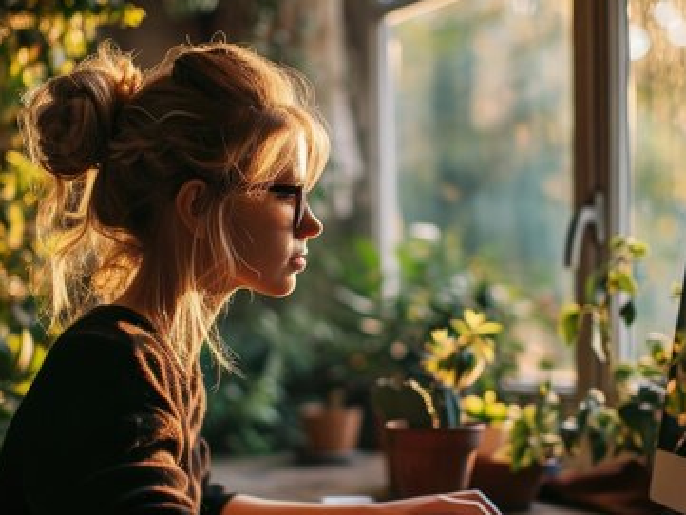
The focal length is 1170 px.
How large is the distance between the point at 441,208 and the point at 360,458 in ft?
2.71

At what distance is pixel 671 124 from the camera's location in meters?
2.37

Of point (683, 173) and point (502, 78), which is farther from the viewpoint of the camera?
point (502, 78)

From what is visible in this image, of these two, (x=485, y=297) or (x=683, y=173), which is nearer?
(x=683, y=173)

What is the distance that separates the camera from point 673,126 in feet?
7.76

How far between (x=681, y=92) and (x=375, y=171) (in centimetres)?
146

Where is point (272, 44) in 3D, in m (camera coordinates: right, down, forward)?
(-0.22, -0.66, 3.64)

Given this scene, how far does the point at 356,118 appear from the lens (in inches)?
145

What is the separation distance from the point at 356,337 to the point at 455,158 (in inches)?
23.6

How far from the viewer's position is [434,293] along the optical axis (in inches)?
126

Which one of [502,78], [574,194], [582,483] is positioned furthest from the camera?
[502,78]

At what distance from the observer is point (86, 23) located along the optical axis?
2.84 meters

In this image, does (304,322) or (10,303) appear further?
(304,322)

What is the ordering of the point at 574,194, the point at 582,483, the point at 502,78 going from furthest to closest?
the point at 502,78
the point at 574,194
the point at 582,483

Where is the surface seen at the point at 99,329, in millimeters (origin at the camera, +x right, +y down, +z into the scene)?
(-280, 83, 1356)

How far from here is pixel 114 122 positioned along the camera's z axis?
1.55m

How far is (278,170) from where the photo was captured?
1539 mm

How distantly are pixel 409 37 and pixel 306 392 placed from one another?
116 cm

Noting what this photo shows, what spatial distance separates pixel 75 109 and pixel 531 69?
5.97ft

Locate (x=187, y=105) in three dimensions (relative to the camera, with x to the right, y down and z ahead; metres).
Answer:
(-0.20, -0.20, 1.52)

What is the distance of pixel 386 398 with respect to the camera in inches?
81.1

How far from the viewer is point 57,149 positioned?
1.54m

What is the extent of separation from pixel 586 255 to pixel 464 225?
2.60ft
